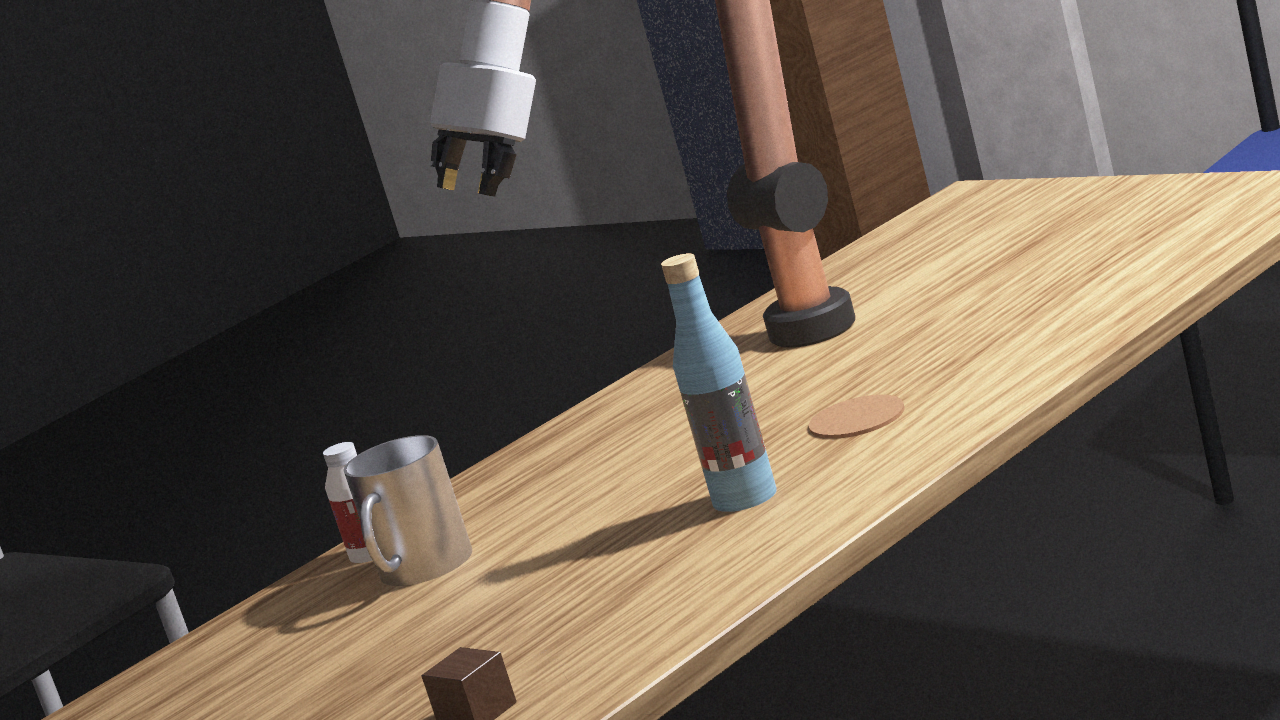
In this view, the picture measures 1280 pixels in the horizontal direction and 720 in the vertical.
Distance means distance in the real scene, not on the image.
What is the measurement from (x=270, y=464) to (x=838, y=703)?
6.812ft

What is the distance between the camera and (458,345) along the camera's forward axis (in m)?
5.33

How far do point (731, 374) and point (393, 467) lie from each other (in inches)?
13.87

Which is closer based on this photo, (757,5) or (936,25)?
(757,5)

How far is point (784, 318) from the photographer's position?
2.38 meters

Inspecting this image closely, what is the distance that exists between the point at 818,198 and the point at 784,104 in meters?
0.11

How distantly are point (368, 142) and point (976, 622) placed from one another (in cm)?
368.8

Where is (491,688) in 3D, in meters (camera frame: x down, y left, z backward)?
(0.254, 0.115, -1.727)

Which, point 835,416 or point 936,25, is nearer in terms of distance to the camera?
point 835,416

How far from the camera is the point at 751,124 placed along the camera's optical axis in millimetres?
2334

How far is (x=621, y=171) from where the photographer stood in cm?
594.9

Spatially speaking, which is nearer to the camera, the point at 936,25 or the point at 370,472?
the point at 370,472

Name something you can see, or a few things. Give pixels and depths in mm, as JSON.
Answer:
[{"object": "bottle", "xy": [716, 396], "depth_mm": 1962}, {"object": "coaster", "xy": [856, 416], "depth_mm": 2128}]

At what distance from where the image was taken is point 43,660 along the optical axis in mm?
2805

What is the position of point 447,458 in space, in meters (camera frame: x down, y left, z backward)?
(0.201, 0.393, -4.553)

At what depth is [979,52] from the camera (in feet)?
16.12

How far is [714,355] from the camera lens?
195.5cm

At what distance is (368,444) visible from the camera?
15.707 feet
